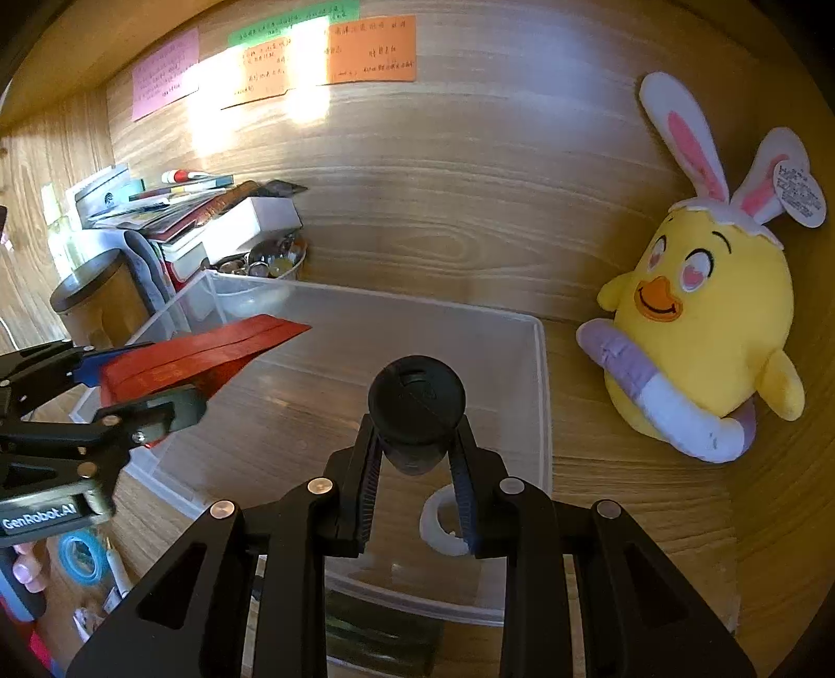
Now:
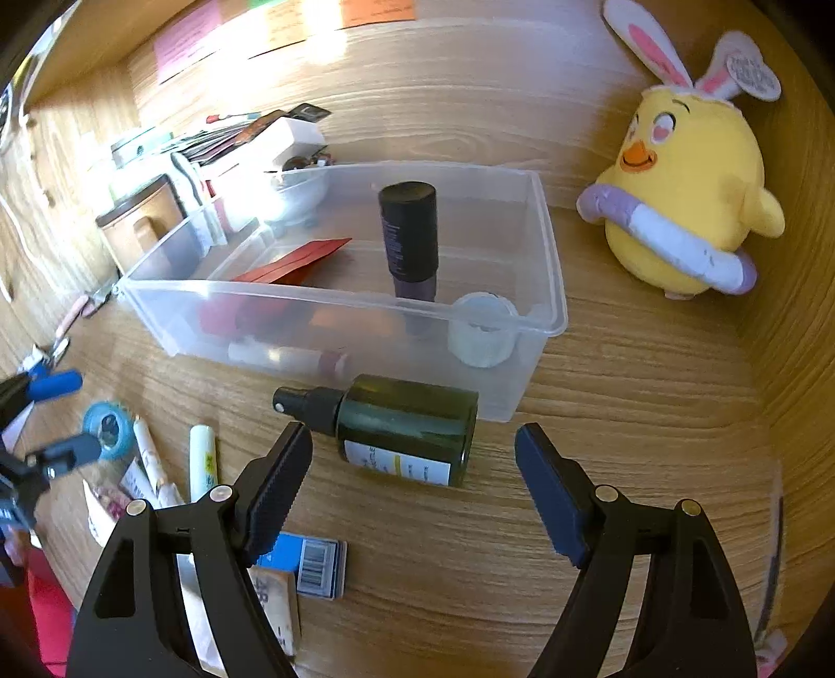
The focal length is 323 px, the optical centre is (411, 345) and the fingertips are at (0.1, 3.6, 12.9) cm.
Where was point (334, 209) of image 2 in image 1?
[303, 312]
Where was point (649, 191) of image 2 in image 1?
[667, 352]
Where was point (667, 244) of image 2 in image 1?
[674, 428]
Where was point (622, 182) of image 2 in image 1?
[636, 329]
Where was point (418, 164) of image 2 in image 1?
[402, 297]
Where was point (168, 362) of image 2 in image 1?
[132, 484]
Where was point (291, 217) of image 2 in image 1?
[256, 312]
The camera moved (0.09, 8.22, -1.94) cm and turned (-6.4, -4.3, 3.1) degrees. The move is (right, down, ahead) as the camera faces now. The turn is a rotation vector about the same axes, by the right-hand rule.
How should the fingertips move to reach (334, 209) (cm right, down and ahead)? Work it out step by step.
In image 1: (303, 312)
Lens distortion: too large to triangulate
Depth by eye ≈ 25.5 cm
Right of the camera ≈ -6.7 cm
Down from the camera ≈ -11.8 cm
Offset = (right, down, depth) − fingertips = (-6.7, -11.8, 25.5) − (0.1, 3.6, 12.9) = (-6.8, -15.4, 12.6) cm
Between the fingers? no
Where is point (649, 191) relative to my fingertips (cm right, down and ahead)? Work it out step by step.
In image 1: (667, 352)
Lens distortion: too large to triangulate
Depth by eye ≈ 15.1 cm
Right of the camera ≈ 15.7 cm
Down from the camera ≈ -10.2 cm
Offset = (right, down, depth) − fingertips = (15.7, -10.2, 15.1) − (0.1, 3.6, 12.9) = (15.6, -13.8, 2.2) cm
Between the fingers? no
